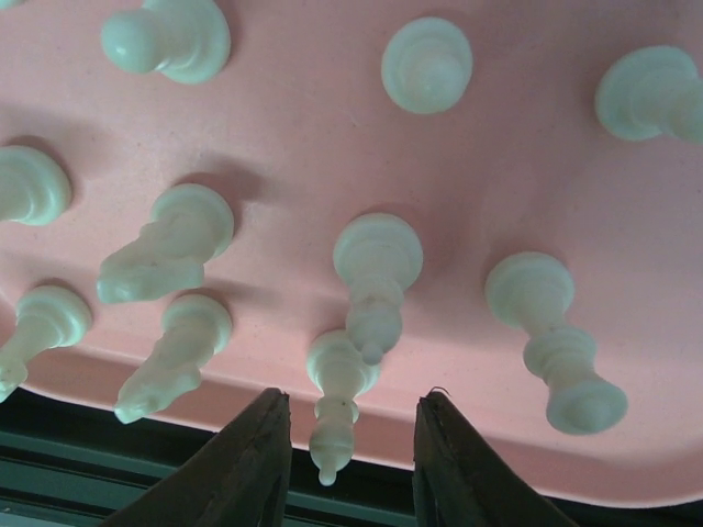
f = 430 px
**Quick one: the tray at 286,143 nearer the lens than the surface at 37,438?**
Yes

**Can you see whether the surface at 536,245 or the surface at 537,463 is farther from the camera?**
The surface at 537,463

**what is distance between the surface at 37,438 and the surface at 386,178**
6 inches

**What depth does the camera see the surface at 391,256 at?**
4 inches

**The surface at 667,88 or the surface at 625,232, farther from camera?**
The surface at 625,232

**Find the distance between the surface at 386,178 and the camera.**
4 inches

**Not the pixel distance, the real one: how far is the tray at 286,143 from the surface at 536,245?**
2 inches

